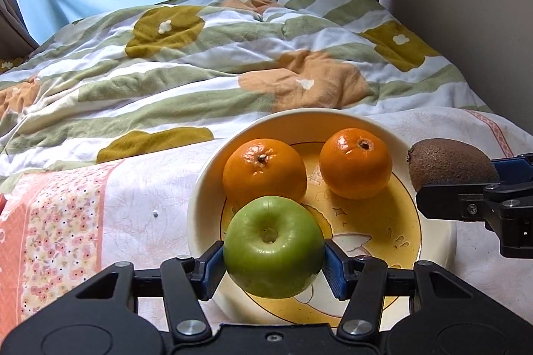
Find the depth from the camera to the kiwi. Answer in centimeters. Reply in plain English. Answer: I'd say 13.3 centimetres.
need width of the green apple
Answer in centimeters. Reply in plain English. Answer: Something like 4.6 centimetres.
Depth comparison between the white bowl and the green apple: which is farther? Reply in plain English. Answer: The white bowl lies farther out.
